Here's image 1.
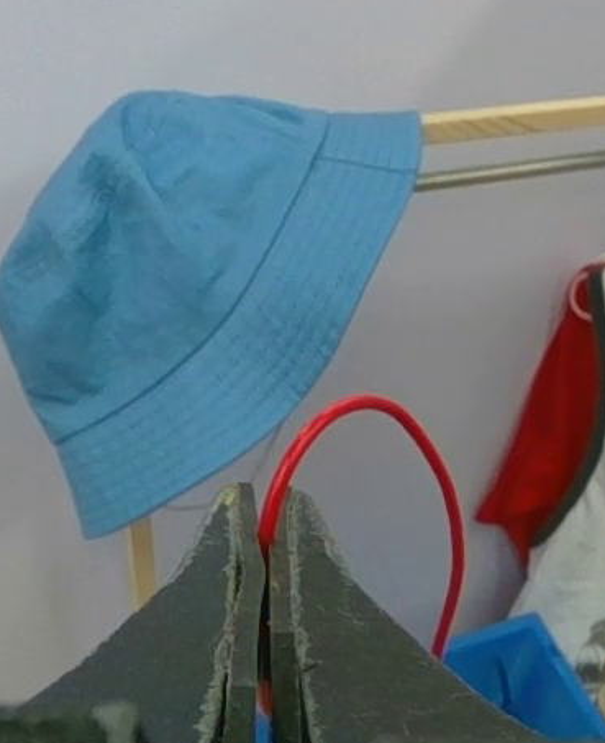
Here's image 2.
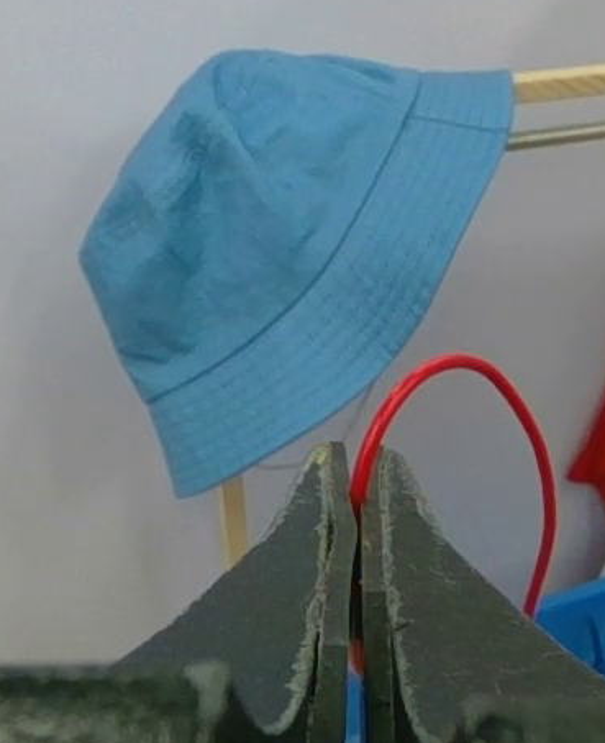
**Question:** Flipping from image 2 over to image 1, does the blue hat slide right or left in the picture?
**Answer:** Left.

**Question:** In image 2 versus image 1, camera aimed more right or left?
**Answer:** Left.

